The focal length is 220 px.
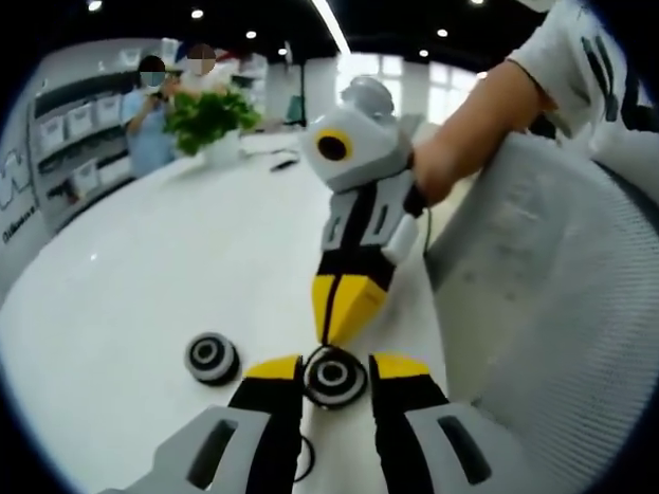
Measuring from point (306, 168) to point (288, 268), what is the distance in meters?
0.442

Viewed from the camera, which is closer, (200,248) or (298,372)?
(298,372)

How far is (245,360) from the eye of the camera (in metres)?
0.152

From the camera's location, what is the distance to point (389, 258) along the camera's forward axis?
141mm

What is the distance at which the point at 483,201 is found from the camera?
20.6 centimetres

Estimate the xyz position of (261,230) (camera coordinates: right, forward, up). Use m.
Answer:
(-0.100, 0.320, 0.025)

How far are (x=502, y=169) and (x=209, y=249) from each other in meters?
0.375

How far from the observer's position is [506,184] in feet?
0.577

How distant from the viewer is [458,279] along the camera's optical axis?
0.751 ft

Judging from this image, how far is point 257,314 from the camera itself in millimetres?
192

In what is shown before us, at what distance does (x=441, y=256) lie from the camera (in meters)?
0.260

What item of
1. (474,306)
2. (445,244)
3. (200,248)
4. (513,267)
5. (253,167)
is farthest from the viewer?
(253,167)

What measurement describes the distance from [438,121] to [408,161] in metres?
4.898

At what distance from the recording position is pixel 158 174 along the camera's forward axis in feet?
2.642

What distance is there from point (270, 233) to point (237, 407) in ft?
0.887

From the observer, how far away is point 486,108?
0.551ft

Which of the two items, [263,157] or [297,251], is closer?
[297,251]

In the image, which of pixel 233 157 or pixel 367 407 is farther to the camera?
pixel 233 157

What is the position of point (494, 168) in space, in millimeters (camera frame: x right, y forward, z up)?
(183, 190, 88)

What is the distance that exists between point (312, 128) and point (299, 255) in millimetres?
154

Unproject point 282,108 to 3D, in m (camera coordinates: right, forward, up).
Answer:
(-0.931, 3.808, 2.766)

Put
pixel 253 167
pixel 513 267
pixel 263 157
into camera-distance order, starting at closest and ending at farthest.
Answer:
pixel 513 267
pixel 253 167
pixel 263 157

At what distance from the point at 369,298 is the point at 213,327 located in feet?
0.470
